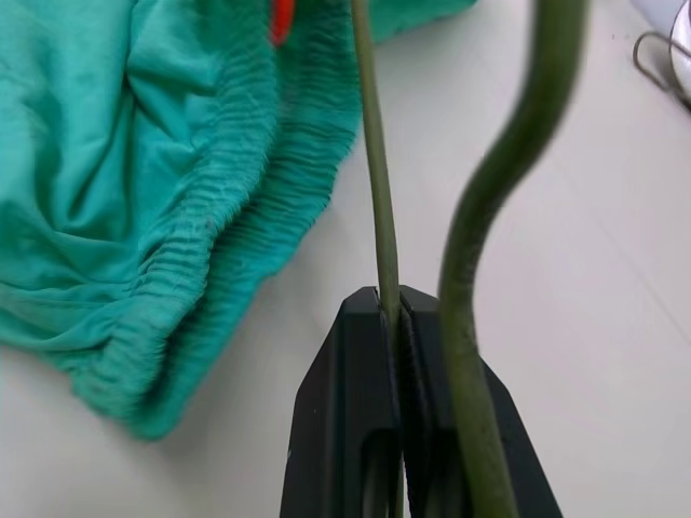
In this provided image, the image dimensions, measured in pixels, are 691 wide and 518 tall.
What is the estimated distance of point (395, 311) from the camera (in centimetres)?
7.8

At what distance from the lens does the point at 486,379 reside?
0.065 meters

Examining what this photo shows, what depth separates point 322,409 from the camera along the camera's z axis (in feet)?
0.202

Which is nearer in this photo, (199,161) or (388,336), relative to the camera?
(388,336)

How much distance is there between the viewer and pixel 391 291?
81mm

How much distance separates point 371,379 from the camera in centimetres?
6.3

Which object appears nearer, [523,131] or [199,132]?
[523,131]

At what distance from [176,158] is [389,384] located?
0.086 meters

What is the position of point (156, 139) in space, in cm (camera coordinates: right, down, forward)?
(-5.2, -3.4, 11.9)

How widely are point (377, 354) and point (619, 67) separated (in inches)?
18.48

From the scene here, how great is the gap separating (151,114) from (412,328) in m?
0.099

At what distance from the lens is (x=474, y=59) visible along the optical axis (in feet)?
0.873

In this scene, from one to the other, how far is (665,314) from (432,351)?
0.261 metres

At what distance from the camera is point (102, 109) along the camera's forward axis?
4.51 inches

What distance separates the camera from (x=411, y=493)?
6.5 cm

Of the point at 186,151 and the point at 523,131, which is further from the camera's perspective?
the point at 186,151

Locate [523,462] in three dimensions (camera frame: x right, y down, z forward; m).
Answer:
(0.025, 0.028, 0.058)

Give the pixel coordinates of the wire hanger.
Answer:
(373, 162)
